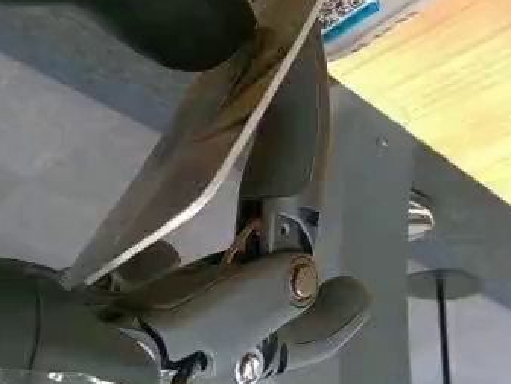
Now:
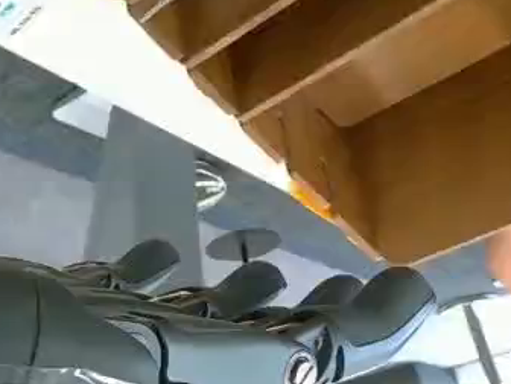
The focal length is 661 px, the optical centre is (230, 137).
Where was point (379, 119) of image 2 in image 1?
out of view
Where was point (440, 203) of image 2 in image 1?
out of view
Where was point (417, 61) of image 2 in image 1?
out of view
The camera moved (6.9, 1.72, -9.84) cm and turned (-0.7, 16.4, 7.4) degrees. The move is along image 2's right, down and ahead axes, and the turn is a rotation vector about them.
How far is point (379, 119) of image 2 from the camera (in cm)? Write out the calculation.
Same point in image 1: out of view, so can't triangulate
Depth by eye ≈ 26.0 cm
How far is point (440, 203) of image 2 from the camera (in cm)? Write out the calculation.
Same point in image 1: out of view, so can't triangulate
Depth by eye ≈ 23.2 cm
